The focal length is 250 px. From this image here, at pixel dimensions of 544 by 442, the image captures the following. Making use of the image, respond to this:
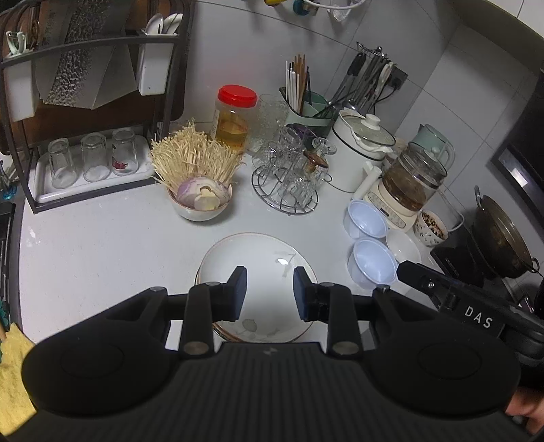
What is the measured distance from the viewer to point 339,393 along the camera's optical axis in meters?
0.043

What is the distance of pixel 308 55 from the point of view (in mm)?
610

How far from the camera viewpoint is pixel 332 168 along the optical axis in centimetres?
68.3

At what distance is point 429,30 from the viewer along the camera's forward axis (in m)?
0.693

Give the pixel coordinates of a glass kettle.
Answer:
(408, 184)

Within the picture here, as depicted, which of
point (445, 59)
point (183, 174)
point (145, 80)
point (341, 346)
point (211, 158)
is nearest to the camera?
point (341, 346)

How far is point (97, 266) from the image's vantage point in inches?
13.01

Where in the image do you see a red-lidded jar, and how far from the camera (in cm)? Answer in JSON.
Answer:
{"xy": [235, 119], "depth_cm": 56.2}

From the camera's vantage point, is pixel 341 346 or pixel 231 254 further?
pixel 231 254

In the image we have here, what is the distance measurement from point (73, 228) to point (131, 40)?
0.327 metres

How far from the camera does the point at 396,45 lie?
2.320ft

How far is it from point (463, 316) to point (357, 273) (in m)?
0.299

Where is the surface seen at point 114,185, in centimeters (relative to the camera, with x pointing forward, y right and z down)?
(43.1, -30.8, -5.4)

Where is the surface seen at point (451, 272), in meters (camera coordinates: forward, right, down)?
(0.631, 0.559, 0.186)

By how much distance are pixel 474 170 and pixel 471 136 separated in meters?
0.157

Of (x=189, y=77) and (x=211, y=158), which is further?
(x=189, y=77)

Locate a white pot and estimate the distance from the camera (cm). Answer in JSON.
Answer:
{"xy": [360, 150], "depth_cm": 61.0}

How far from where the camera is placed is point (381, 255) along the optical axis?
0.536 metres

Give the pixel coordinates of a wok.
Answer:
(503, 238)

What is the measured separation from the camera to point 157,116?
454mm

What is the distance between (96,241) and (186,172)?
202 millimetres

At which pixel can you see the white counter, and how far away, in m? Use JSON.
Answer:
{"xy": [102, 245], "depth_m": 0.358}

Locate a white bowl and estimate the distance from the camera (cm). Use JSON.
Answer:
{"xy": [403, 247], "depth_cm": 59.7}
